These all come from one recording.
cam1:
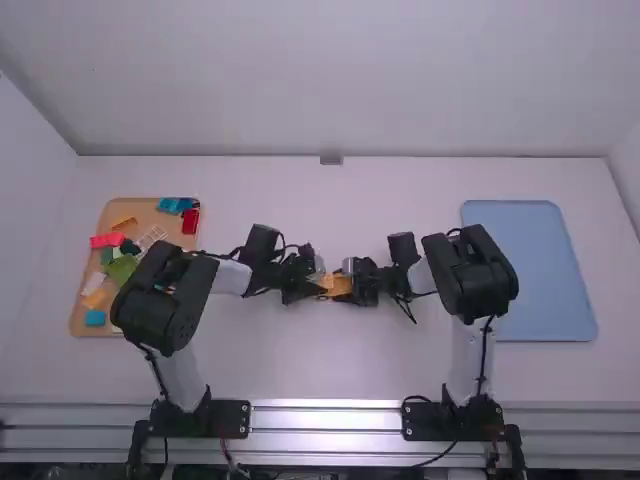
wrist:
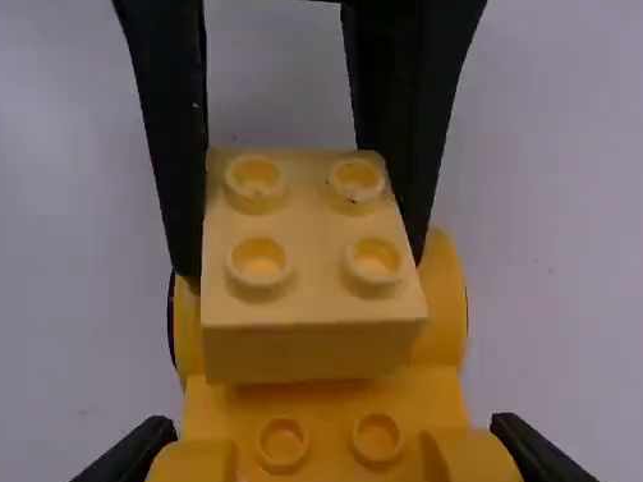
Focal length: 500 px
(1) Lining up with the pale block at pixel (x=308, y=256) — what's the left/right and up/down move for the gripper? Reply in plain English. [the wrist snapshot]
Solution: Correction is 0.5 centimeters to the left and 3.9 centimeters up.
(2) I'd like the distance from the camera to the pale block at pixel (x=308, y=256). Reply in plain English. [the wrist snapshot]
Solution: It's 7.8 centimeters away.
